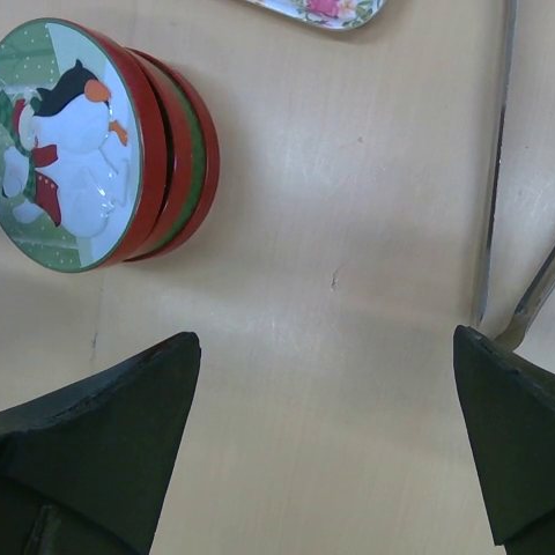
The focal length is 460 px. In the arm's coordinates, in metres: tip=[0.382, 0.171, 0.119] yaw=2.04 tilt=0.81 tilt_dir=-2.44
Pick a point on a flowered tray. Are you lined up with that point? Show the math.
Flowered tray: pixel (330, 20)
Where the gripper would land if it went straight down: (371, 302)
Error right in the picture ≈ -0.014 m
Error up in the picture ≈ 0.130 m
Picture right, in the arm's axes = (cos(yaw), sin(yaw)) = (cos(2.04), sin(2.04)) = (-0.452, 0.892)
Picture up, in the arm's axes = (-sin(yaw), cos(yaw)) = (-0.892, -0.452)
Move = error right * picture right + error up * picture up = -0.014 * (-0.452, 0.892) + 0.130 * (-0.892, -0.452) = (-0.110, -0.071) m
New position = tip + move = (0.382, 0.171) + (-0.110, -0.071) = (0.272, 0.100) m
Distance to move = sqrt((-0.110)^2 + (-0.071)^2) = 0.131 m
Lined up (within 0.02 m)? 0.131 >= 0.02, so no
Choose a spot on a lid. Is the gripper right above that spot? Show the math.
Lid: pixel (54, 130)
Where the gripper would land if it went straight down: (371, 302)
Error right in the picture ≈ -0.133 m
Error up in the picture ≈ 0.082 m
Picture right, in the arm's axes = (cos(yaw), sin(yaw)) = (cos(2.04), sin(2.04)) = (-0.452, 0.892)
Picture up, in the arm's axes = (-sin(yaw), cos(yaw)) = (-0.892, -0.452)
Move = error right * picture right + error up * picture up = -0.133 * (-0.452, 0.892) + 0.082 * (-0.892, -0.452) = (-0.013, -0.156) m
New position = tip + move = (0.382, 0.171) + (-0.013, -0.156) = (0.369, 0.015) m
Distance to move = sqrt((-0.013)^2 + (-0.156)^2) = 0.157 m
Lined up (within 0.02 m)? 0.157 >= 0.02, so no
